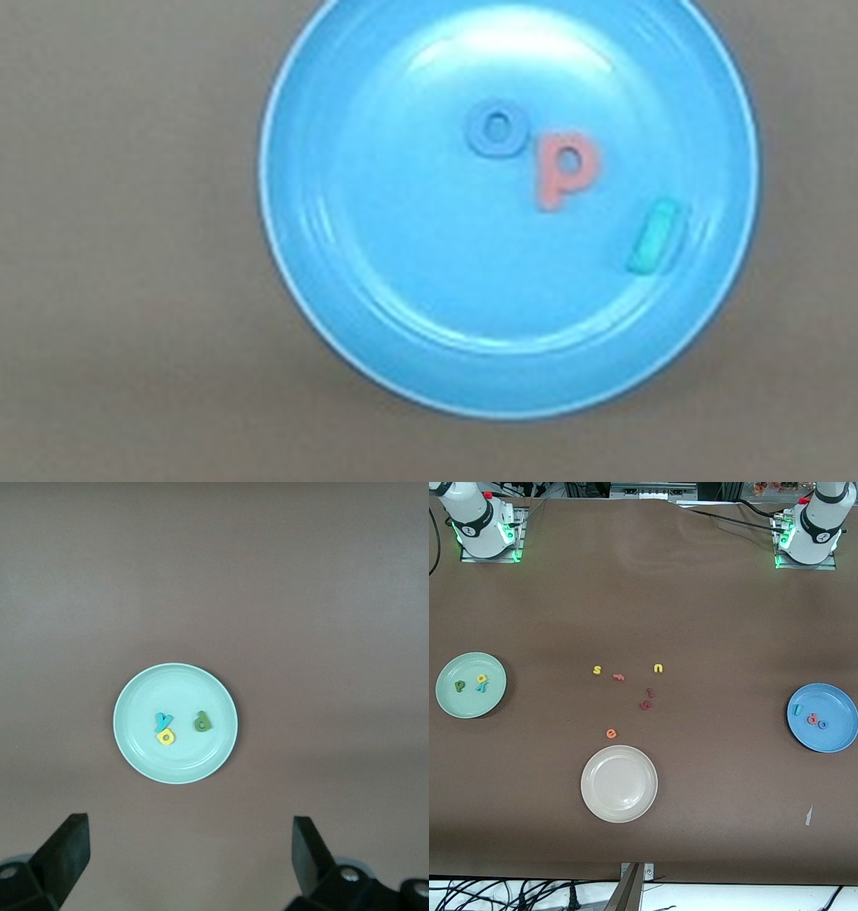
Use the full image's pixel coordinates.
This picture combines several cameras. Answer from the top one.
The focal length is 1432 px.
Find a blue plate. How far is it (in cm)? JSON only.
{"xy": [421, 252], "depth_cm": 58.7}
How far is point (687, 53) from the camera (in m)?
0.575
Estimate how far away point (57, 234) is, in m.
0.591
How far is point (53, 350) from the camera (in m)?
0.598
